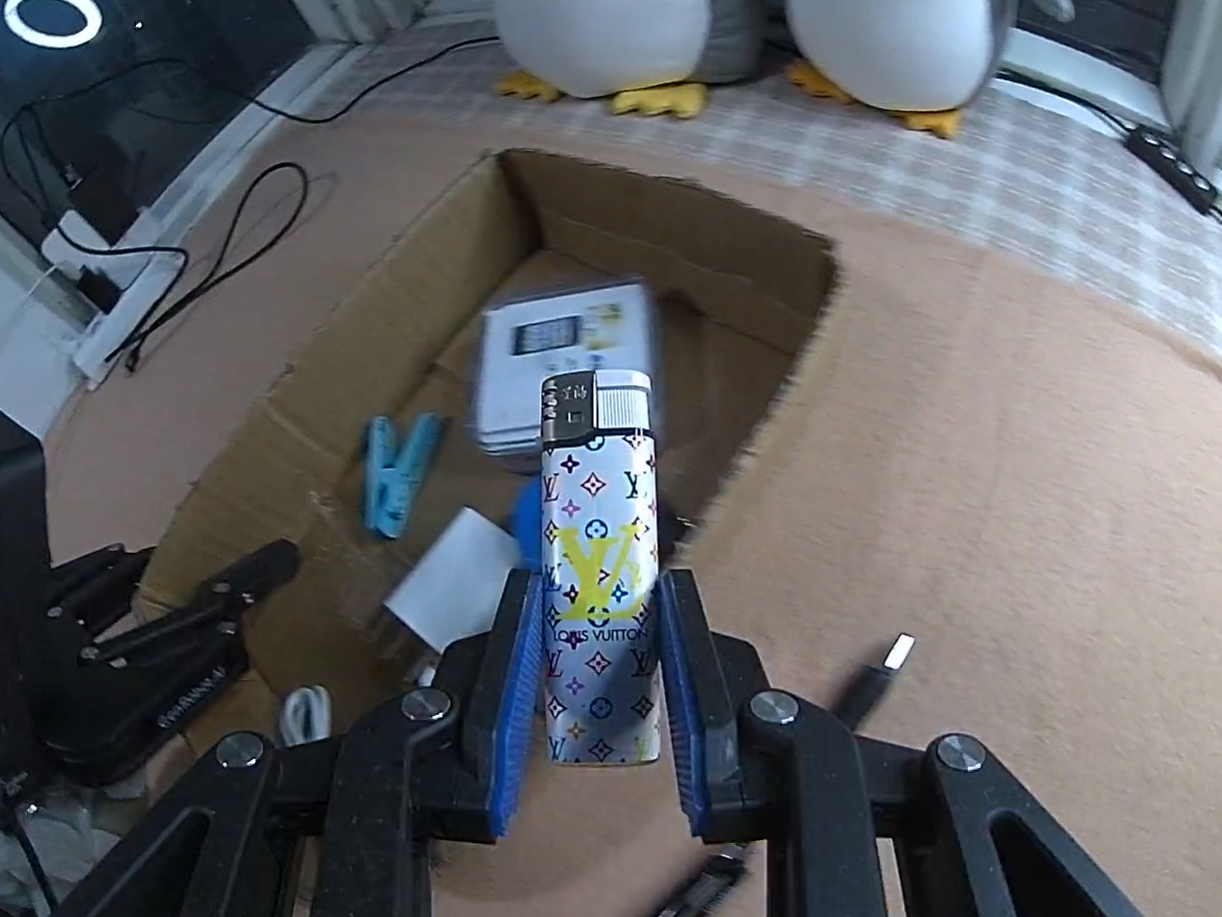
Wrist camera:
(1) If a robot that mixes up left and right were told to grab the one on the left in this view, which of the patterned lighter or the blue clothespin would it grab?
Solution: the patterned lighter
(2) From the camera's view, which side of the patterned lighter should I push, left or right, to slide it away from the blue clothespin?
Solution: left
(3) If the two objects were slid sideways until they lined up along the camera's line of sight, which would block the other from view, the blue clothespin or the patterned lighter?
Solution: the patterned lighter
